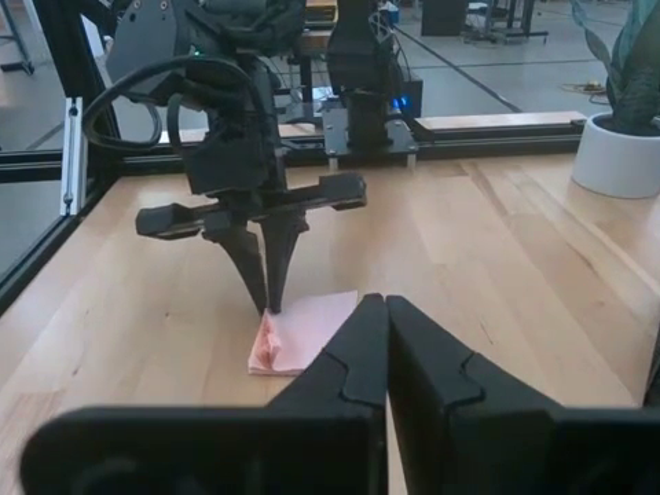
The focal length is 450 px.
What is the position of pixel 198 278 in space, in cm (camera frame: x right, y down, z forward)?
(-12.0, 2.8, 41.4)

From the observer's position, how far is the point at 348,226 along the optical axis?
481 millimetres

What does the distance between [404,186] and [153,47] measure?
1.127 feet

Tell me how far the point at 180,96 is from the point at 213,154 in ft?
0.156

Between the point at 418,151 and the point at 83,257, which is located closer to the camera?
the point at 83,257

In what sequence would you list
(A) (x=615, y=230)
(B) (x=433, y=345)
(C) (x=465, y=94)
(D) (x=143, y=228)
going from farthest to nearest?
(C) (x=465, y=94) > (A) (x=615, y=230) > (D) (x=143, y=228) > (B) (x=433, y=345)

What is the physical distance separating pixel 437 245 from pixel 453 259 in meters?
0.027

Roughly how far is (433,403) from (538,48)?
17.484 feet

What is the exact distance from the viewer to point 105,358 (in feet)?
1.096

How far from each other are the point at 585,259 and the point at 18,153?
0.733 meters

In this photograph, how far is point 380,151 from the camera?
0.598 meters

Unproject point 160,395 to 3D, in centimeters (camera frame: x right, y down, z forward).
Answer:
(-11.4, 9.9, 30.3)

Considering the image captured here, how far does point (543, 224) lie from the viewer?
0.466 metres

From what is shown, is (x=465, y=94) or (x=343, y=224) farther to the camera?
(x=465, y=94)

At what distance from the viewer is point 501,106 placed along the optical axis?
313.2 cm

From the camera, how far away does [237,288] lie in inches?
15.69

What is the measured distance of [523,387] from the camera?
0.205 feet

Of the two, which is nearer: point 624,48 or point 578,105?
point 624,48

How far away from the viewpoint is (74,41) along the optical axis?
53.0cm

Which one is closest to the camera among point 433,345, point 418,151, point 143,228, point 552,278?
point 433,345

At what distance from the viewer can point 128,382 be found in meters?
0.313

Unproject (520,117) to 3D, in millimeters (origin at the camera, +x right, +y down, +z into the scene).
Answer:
(318, -217, 730)

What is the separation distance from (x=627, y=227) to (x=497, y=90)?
3.431 m
